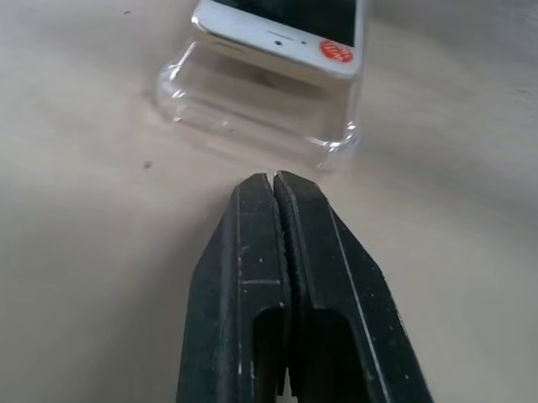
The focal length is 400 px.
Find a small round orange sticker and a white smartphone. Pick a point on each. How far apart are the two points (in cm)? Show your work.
Small round orange sticker: pixel (338, 53), depth ≈ 11.5 cm
White smartphone: pixel (320, 38), depth ≈ 11.8 cm
Difference in the image plane ≈ 0.7 cm
Depth difference = 11.8 - 11.5 = 0.3 cm
Distance = √(difference in the image plane² + depth difference²) = √(0.7² + 0.3²) = 0.8 cm
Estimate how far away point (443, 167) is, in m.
0.121
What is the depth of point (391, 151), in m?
0.121
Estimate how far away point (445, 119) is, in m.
0.134
